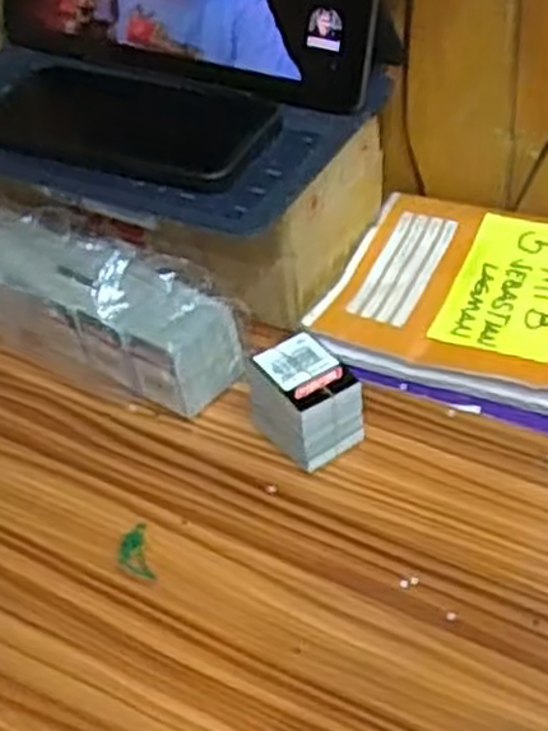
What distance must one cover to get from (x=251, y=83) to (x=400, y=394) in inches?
8.22

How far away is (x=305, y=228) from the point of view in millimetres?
566

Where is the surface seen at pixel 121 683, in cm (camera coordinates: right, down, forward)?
(-7.0, 14.5, 45.2)

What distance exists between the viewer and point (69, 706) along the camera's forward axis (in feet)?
1.462

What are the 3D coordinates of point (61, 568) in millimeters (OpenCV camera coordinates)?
(-107, 103, 501)

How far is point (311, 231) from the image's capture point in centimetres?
57.5

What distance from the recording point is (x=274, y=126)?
566 millimetres

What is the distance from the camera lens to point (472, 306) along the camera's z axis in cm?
58.5

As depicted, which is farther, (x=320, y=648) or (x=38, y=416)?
(x=38, y=416)

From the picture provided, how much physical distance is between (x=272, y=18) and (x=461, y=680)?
1.245ft

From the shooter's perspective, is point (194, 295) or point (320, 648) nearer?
point (320, 648)

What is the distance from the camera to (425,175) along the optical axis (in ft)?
2.166

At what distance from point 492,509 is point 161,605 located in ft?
0.565

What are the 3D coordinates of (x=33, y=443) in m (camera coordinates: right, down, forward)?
(-0.136, 0.044, 0.565)

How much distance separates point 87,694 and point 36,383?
21.3 centimetres

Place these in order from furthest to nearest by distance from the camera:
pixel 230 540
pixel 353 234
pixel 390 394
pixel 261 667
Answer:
pixel 353 234 > pixel 390 394 > pixel 230 540 > pixel 261 667

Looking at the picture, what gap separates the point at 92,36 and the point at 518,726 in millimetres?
486

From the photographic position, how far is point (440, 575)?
474 mm

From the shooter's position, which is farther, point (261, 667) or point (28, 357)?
point (28, 357)

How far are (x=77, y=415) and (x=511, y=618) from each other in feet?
0.899

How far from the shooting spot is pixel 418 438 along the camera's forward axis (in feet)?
1.754

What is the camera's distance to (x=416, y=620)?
0.457 meters

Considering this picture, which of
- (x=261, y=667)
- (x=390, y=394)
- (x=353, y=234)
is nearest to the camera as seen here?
(x=261, y=667)
